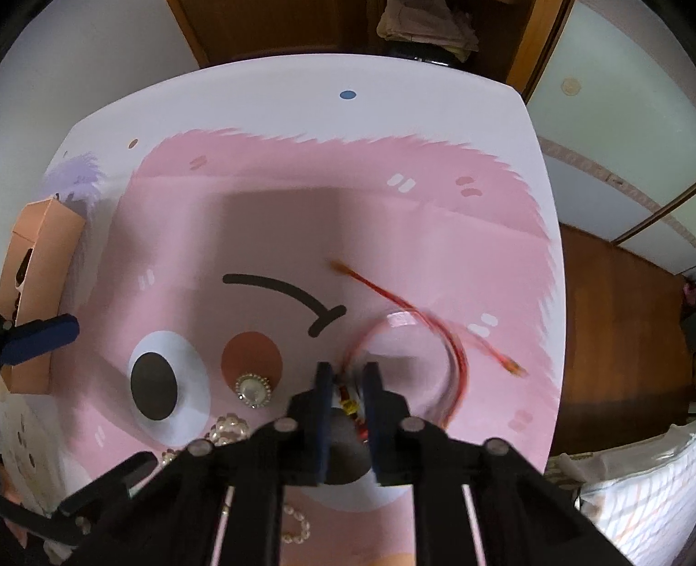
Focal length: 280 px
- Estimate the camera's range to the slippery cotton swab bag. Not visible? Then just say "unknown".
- unknown
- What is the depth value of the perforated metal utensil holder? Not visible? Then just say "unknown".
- unknown
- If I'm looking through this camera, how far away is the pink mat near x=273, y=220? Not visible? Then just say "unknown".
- 15.3 cm
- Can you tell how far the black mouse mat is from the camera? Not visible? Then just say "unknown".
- unknown
